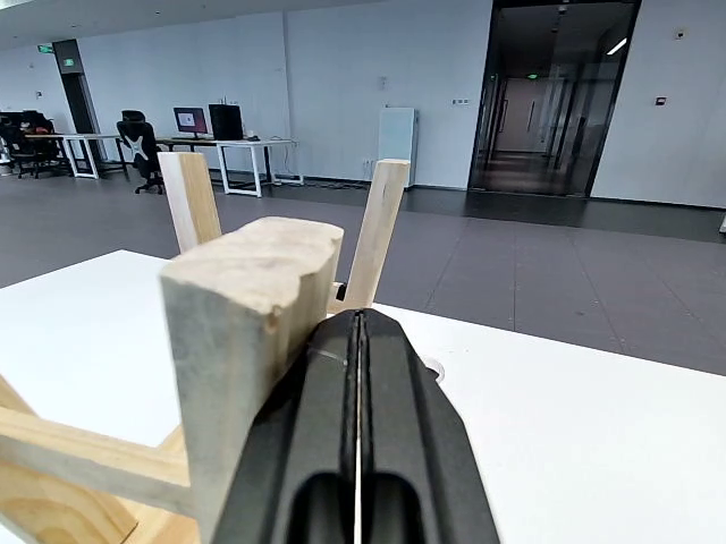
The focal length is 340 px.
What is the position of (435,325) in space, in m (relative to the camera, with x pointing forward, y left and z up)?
(0.475, -0.102, -0.045)

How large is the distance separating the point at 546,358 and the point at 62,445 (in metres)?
0.438

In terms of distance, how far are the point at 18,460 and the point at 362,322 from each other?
146 millimetres

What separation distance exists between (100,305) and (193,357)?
0.566 meters

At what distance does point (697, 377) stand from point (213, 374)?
1.697 feet

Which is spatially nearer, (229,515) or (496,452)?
(229,515)

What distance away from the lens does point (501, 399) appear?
0.352 meters

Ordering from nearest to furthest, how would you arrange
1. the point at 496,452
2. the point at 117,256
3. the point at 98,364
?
the point at 496,452 < the point at 98,364 < the point at 117,256

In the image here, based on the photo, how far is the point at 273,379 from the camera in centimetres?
7.0

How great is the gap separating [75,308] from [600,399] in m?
0.686

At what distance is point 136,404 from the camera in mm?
340

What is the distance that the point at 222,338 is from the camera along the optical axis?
0.216ft

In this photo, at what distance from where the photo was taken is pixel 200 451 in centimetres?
8.0

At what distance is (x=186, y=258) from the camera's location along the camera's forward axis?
0.072 m

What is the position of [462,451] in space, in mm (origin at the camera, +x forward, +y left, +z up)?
(61, -18, -28)

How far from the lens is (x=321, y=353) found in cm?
7.6

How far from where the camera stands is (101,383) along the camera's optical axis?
0.364 metres

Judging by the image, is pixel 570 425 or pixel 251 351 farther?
pixel 570 425

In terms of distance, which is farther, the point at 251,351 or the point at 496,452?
the point at 496,452

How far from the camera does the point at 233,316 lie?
2.51 inches

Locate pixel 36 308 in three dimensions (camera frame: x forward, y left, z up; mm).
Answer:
(501, 475, -22)

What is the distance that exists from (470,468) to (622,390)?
0.406 meters

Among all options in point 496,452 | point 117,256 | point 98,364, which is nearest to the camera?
point 496,452
